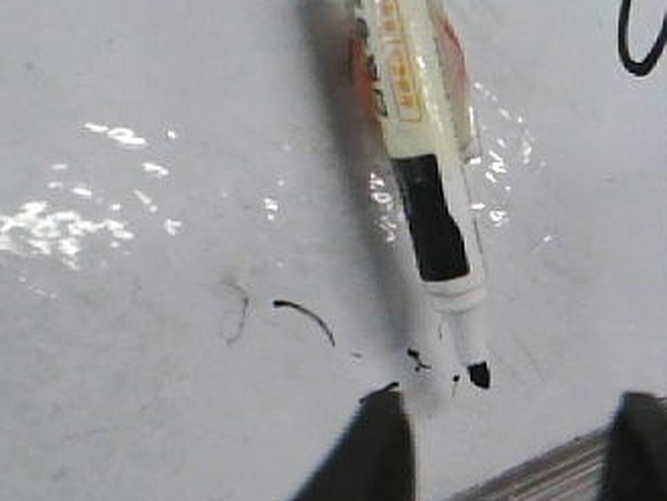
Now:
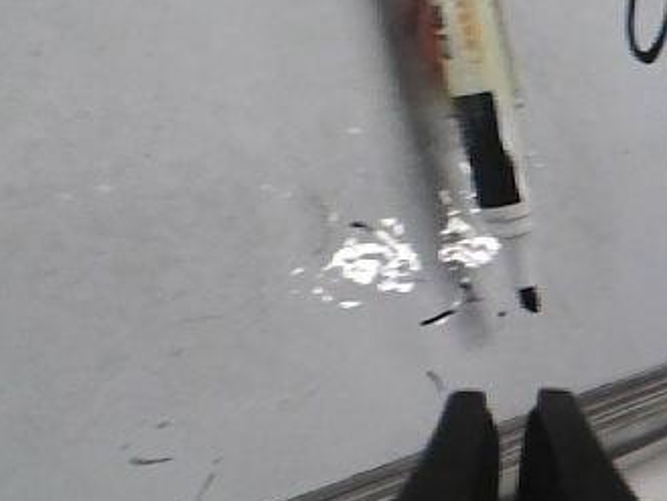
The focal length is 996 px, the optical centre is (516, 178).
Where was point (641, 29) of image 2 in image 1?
[635, 36]
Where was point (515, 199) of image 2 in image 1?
[464, 271]
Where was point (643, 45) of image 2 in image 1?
[637, 55]
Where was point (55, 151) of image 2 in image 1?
out of view
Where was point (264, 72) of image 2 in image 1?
[163, 144]
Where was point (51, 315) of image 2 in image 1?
out of view
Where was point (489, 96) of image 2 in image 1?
[431, 158]
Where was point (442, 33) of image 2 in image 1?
[377, 87]
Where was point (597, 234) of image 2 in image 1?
[574, 275]
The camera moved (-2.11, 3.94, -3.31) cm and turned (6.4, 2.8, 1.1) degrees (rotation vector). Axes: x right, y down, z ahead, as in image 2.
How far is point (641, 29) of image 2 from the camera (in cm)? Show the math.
In image 1: (635, 36)
Lens distortion: small
Without the rotation = (635, 36) rotated by (-6.4, -2.8, -1.1) degrees = (583, 147)
Disparity in y = 147 - 29 = 118 px
Pixels from centre = 147 - 178 = -31 px
Depth = (focal length * move down - pixels from centre * move ahead) / disparity = (996 * 3.94 - (-31) * (-3.31)) / 118 = (3924.24 - 102.61) / 118 = 3821.63 / 118 = 32.4 cm
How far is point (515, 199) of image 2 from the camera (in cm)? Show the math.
In image 1: (464, 271)
Lens distortion: small
Without the rotation = (464, 271) rotated by (-6.4, -2.8, -1.1) degrees = (417, 387)
Disparity in y = 387 - 199 = 188 px
Pixels from centre = 387 - 178 = 209 px
Depth = (focal length * move down - pixels from centre * move ahead) / disparity = (996 * 3.94 - 209 * (-3.31)) / 188 = (3924.24 - (-691.79)) / 188 = 4616.03 / 188 = 24.6 cm
